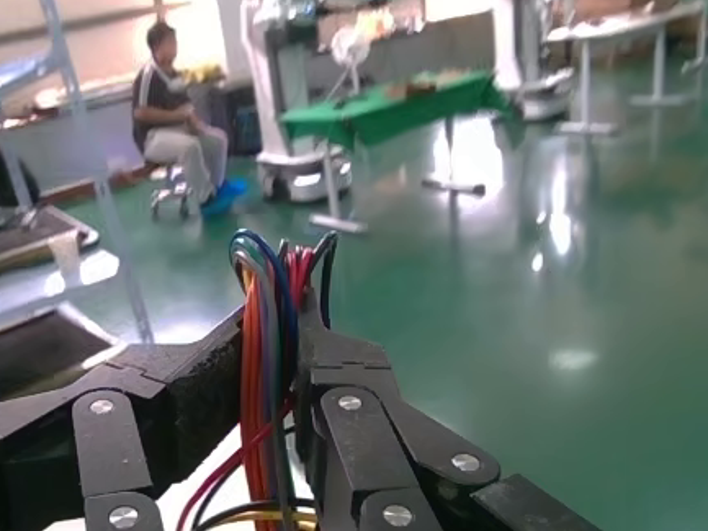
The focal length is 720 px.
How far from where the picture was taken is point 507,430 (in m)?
2.256

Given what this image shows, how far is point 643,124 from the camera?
536.7 cm

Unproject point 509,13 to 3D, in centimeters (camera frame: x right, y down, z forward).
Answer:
(122.3, -205.1, 623.0)

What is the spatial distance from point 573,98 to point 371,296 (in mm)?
3910

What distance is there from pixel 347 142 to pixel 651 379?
2.079 m

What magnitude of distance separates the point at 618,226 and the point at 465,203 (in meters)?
0.924

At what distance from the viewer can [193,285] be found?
3.663 meters

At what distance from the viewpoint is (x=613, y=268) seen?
127.39 inches

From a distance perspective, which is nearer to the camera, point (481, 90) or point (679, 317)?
point (679, 317)

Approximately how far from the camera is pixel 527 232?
149.01 inches

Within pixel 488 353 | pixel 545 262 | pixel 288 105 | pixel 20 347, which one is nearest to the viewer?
pixel 20 347

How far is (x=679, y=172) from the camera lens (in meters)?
4.284

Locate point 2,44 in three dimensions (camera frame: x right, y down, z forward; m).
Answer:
(-2.528, -1.602, 4.857)

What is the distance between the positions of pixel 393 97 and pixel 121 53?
8.816 ft

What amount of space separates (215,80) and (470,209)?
2.791 metres

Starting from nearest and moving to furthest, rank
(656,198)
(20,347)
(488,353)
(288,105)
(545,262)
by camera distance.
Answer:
(20,347), (488,353), (545,262), (656,198), (288,105)

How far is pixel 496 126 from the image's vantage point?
6052 mm

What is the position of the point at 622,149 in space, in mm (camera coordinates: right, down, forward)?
(1651, -723, 4892)

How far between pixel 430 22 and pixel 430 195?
311.8 centimetres

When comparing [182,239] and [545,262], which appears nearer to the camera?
[545,262]

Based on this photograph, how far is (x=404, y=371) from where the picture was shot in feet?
8.663

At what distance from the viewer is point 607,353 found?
8.549 feet
